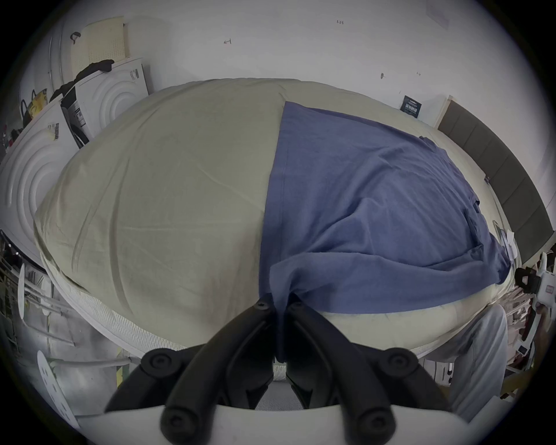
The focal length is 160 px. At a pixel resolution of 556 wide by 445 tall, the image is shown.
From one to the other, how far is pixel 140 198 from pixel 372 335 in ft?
1.091

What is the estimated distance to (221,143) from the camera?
0.816 ft

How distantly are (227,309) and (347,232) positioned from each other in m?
0.141

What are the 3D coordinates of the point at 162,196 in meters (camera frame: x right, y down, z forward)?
(-0.155, -0.035, 0.183)

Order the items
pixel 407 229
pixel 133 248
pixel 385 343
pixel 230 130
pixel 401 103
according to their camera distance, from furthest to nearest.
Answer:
pixel 401 103
pixel 230 130
pixel 407 229
pixel 133 248
pixel 385 343

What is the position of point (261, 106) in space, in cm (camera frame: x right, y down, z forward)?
(-4.3, -30.2, 35.6)

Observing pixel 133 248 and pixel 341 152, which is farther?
pixel 341 152

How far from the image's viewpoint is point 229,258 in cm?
14.9

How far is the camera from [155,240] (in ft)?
0.493

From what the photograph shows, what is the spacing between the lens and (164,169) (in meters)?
0.211

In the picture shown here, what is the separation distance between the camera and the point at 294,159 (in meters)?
0.232

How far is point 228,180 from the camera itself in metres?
0.202

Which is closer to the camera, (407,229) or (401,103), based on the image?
(407,229)

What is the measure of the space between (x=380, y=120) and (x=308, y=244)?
1.777ft

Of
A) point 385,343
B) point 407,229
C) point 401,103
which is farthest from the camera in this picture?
point 401,103

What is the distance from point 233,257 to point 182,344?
9.7 centimetres

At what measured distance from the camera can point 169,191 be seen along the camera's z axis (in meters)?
0.188

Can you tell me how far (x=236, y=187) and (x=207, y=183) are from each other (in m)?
0.041

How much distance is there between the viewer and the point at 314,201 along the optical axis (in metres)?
0.187

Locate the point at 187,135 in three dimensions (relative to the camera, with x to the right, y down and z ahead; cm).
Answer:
(-18.0, -17.4, 26.6)

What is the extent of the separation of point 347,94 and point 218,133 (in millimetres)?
743

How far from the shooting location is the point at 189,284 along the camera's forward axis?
132 millimetres

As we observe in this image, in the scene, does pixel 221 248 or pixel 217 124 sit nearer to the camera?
pixel 221 248
